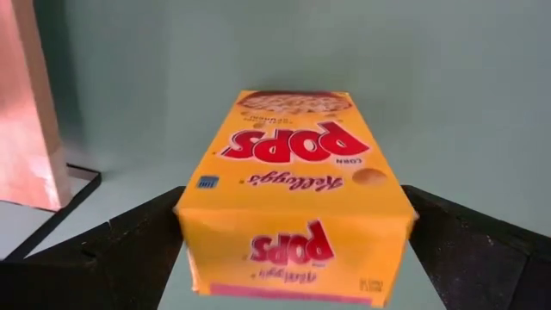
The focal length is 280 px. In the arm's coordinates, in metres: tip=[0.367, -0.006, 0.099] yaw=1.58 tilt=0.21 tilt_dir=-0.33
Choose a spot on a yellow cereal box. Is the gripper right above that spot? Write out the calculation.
Yellow cereal box: pixel (297, 216)
Where the gripper would land: (300, 201)
Gap right in the picture ≈ -0.002 m
Gap up in the picture ≈ 0.014 m (as if seen from straight overhead; perspective puts the point's pixel below the landing spot)
Picture right, in the arm's axes = (cos(yaw), sin(yaw)) = (cos(1.58), sin(1.58)) = (-0.009, 1.000)
Picture up, in the arm's axes = (-sin(yaw), cos(yaw)) = (-1.000, -0.009)
Move = gap right × picture right + gap up × picture up = -0.002 × (-0.009, 1.000) + 0.014 × (-1.000, -0.009) = (-0.014, -0.002) m
Target = tip + move = (0.367, -0.006) + (-0.014, -0.002) = (0.353, -0.008) m
Length of the move = √((-0.014)² + (-0.002)²) = 0.014 m
Lined up (within 0.02 m)? 0.014 < 0.02, so yes
